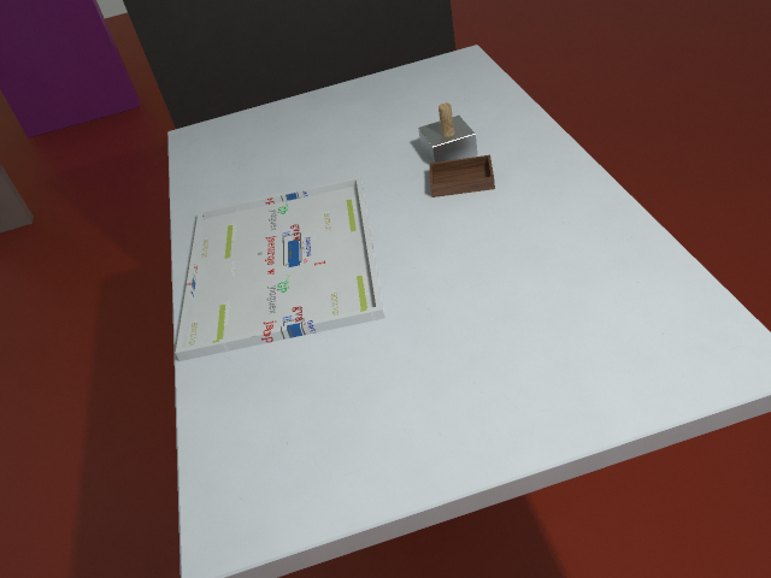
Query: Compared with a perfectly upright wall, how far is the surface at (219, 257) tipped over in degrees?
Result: 90°
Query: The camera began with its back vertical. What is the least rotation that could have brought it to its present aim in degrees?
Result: 40°
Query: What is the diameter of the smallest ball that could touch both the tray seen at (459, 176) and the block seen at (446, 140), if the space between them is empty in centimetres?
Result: 1.3 cm
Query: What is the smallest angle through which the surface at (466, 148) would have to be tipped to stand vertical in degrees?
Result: 0°
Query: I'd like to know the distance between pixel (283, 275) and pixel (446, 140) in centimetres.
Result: 30.4 cm
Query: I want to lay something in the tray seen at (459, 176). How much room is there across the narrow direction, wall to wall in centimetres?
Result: 5.0 cm
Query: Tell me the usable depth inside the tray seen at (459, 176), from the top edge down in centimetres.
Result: 1.4 cm
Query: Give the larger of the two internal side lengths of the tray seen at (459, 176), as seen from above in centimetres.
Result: 7.7 cm
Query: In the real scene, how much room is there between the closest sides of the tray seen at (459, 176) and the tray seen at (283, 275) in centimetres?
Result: 8.9 cm
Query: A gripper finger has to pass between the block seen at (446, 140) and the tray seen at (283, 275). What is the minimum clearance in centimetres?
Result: 10.4 cm
